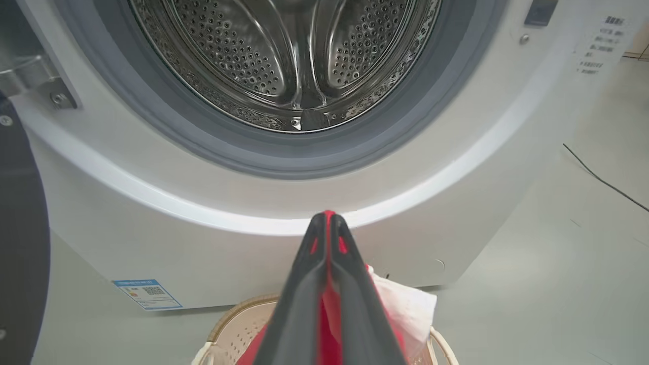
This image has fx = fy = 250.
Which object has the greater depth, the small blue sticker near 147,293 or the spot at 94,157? small blue sticker near 147,293
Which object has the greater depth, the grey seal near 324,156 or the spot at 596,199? spot at 596,199
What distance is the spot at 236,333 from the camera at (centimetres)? 32.7
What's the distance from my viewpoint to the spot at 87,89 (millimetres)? 189
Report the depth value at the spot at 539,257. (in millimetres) 561
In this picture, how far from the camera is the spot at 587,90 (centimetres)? 22.3
